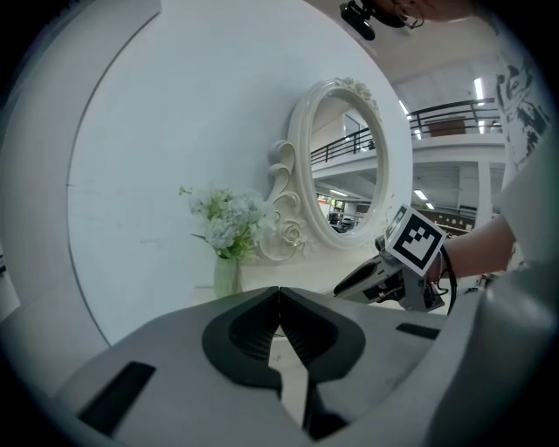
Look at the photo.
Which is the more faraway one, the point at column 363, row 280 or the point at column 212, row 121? The point at column 212, row 121
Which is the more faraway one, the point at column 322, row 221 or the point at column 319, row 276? The point at column 322, row 221
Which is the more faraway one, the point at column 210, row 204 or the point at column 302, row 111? The point at column 302, row 111
